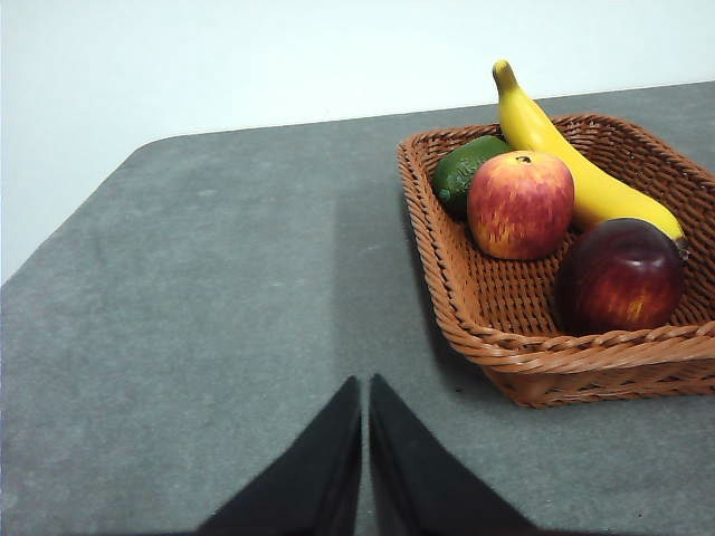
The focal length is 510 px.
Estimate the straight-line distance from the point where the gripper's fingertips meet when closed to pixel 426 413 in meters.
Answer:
0.153

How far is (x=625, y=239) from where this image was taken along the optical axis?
0.849 ft

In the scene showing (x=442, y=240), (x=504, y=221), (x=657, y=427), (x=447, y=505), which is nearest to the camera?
(x=447, y=505)

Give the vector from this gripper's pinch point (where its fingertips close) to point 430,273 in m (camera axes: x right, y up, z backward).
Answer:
(0.033, 0.027, -0.146)

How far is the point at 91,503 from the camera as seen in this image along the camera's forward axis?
240 mm

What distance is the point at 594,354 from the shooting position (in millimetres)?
220

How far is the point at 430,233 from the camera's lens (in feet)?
0.989

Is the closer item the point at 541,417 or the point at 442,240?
the point at 541,417

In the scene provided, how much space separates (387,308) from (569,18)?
0.528 m

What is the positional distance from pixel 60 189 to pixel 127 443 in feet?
1.959

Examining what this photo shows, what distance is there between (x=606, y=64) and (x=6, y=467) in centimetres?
76.3

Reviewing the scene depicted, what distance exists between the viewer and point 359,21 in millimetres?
643

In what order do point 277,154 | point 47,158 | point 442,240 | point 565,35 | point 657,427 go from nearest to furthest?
point 657,427, point 442,240, point 277,154, point 565,35, point 47,158

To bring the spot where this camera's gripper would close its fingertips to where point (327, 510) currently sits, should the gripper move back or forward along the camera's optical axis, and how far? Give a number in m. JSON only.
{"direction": "back", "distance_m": 0.046}

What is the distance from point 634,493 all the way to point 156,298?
32.1cm

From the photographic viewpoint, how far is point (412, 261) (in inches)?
15.27

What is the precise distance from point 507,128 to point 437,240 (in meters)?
0.168

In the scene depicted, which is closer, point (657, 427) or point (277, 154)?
point (657, 427)

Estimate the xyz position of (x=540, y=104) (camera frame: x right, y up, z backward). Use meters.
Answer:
(0.234, 0.222, -0.686)

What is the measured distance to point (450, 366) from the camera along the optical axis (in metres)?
0.292

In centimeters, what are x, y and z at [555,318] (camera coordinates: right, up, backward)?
(11.3, -3.0, -30.3)

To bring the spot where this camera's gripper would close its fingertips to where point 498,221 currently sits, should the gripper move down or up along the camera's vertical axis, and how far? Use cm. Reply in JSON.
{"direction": "up", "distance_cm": 6.1}

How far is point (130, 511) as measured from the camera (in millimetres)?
234

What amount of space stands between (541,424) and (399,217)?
239 mm

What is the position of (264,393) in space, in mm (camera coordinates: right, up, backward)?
(-58, -71, -288)

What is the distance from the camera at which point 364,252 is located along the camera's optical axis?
0.406 meters

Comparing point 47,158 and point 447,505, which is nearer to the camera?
point 447,505
